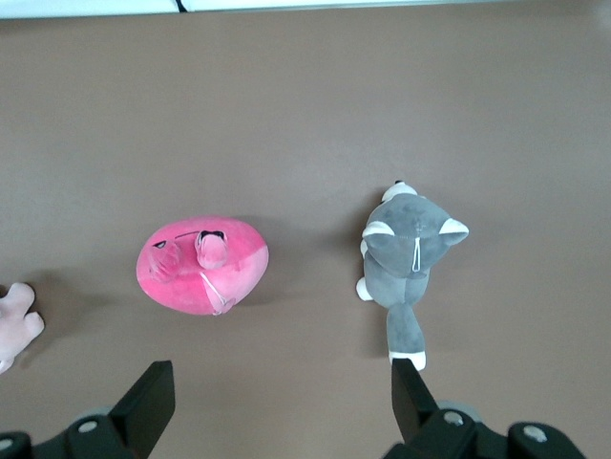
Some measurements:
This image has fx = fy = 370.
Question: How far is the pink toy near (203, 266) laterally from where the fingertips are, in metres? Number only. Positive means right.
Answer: -0.111

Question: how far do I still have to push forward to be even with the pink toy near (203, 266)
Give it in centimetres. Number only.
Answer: 28.0

